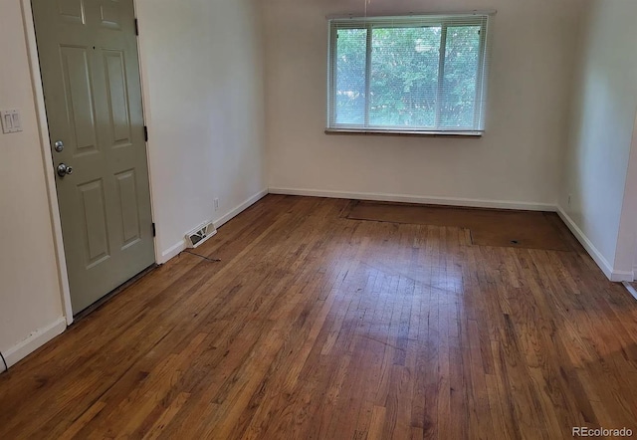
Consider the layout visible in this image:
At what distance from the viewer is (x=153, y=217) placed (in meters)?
3.66

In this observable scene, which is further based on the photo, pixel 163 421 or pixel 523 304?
pixel 523 304

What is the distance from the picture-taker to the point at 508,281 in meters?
3.52

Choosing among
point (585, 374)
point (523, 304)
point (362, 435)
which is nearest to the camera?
point (362, 435)

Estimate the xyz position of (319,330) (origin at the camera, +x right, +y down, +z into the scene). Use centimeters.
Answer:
(1, 64, 282)

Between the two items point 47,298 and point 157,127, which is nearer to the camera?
point 47,298

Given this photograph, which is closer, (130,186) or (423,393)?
(423,393)

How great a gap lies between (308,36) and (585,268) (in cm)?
374

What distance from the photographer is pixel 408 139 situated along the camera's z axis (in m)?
5.52

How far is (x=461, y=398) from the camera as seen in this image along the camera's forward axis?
2221 mm

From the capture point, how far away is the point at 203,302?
10.4 feet

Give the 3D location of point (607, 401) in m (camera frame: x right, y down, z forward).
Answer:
(1.30, 0.82, 2.19)

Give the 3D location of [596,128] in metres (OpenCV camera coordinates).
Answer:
(2.34, -0.77, 4.09)

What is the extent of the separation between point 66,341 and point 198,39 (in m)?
2.67

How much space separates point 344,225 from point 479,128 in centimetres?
187

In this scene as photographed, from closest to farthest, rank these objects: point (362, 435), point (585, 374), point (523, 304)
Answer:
point (362, 435), point (585, 374), point (523, 304)

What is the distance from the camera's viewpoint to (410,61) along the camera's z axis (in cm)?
530

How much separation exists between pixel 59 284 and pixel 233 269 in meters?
1.28

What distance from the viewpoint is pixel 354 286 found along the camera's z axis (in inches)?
136

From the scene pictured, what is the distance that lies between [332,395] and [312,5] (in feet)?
14.8

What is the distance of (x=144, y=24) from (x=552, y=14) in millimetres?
3902

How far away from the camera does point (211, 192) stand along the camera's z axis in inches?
180

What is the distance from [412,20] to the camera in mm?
5188
